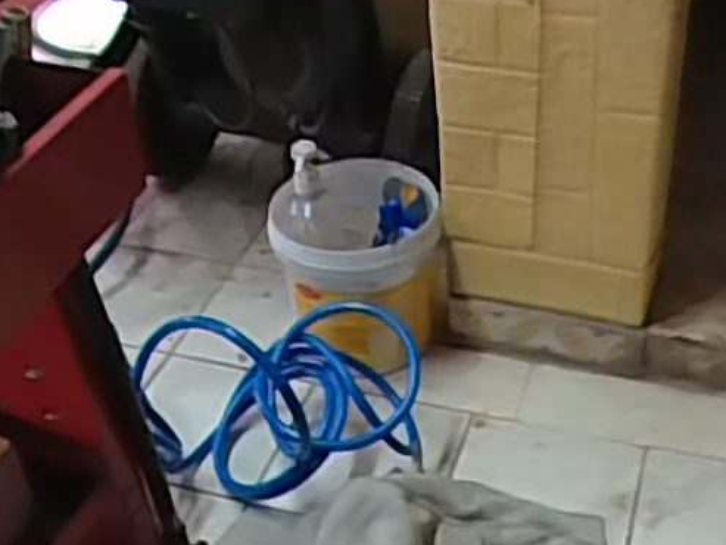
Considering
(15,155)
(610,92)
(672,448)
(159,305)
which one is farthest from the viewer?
(159,305)

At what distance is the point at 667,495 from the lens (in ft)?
3.64

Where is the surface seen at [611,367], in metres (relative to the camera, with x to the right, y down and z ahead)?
(0.286, 0.109, 1.244)

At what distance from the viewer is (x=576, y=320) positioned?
4.001 feet

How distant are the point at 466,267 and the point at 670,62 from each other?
0.34m

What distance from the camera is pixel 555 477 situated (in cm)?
113.6

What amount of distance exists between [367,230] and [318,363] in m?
0.20

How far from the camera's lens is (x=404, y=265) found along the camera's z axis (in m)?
1.14

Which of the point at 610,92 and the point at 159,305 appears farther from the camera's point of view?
the point at 159,305

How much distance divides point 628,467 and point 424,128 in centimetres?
46.9

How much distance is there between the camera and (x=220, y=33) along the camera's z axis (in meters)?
1.19

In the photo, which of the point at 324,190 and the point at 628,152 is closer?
the point at 628,152

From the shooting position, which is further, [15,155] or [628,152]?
[628,152]

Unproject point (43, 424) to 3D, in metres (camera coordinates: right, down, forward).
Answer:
(-0.196, 0.094, 0.663)

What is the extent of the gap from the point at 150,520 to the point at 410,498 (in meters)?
0.42

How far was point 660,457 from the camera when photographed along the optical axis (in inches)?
45.59

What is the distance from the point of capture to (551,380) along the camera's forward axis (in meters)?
1.25

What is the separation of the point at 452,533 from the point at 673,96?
47.6cm

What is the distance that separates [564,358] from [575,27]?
419 millimetres

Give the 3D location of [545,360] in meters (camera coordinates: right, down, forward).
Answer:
(0.213, 0.102, 1.259)

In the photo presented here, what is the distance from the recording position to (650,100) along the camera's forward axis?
3.372 ft

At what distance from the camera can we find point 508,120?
1078 millimetres

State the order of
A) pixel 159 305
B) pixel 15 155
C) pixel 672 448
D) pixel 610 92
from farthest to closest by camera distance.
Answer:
pixel 159 305 > pixel 672 448 > pixel 610 92 > pixel 15 155
